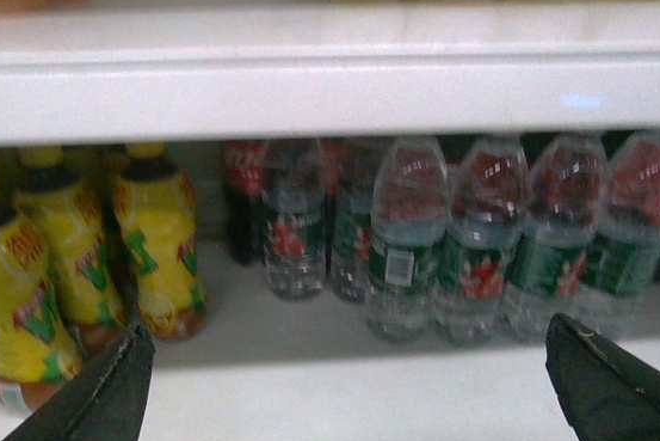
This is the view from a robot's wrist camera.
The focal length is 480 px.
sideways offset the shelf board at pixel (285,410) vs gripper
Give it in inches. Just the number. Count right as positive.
-0.8
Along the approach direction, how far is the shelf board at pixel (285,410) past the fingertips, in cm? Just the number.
19.5
